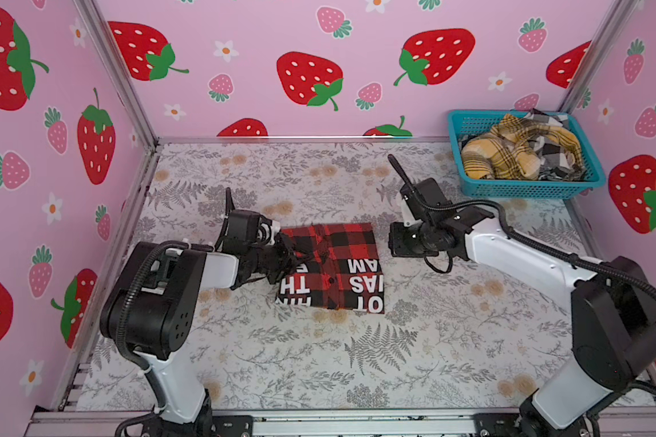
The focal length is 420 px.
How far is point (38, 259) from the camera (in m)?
0.795
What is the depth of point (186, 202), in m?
1.100
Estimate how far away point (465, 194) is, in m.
1.099
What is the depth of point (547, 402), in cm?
63.6
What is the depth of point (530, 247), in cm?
55.9
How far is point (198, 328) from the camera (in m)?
0.887
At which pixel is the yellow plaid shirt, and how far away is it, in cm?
(514, 150), 107.6 cm
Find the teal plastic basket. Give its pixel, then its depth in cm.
(498, 150), 106.1 cm
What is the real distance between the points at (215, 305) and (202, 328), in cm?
5.3
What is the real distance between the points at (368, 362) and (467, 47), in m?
0.776
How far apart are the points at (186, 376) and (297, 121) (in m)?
0.775
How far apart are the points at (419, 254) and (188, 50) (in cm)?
74.5
